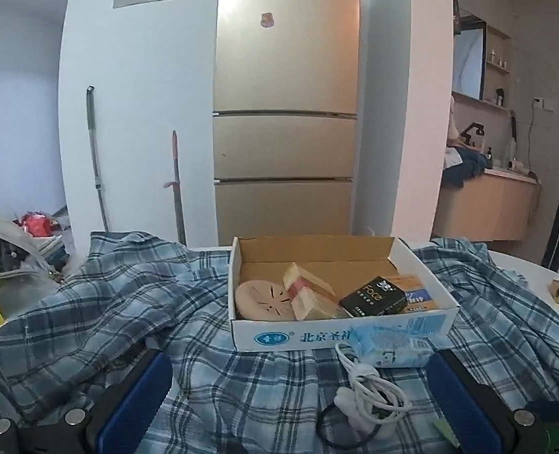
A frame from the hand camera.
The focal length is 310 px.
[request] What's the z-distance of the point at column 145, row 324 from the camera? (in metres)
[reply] about 0.267 m
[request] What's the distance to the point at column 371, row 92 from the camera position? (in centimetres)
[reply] about 146.6 cm
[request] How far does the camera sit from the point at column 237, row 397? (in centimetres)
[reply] about 21.8 cm
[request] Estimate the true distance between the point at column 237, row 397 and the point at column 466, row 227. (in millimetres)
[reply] about 1569 mm
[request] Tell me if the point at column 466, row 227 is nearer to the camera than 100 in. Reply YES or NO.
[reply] YES
